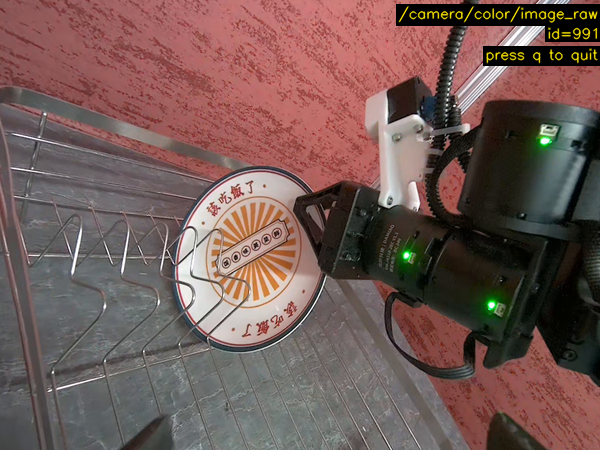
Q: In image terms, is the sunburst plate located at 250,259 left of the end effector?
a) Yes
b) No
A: a)
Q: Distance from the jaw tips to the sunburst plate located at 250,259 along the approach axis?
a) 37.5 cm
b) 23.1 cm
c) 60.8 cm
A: b)
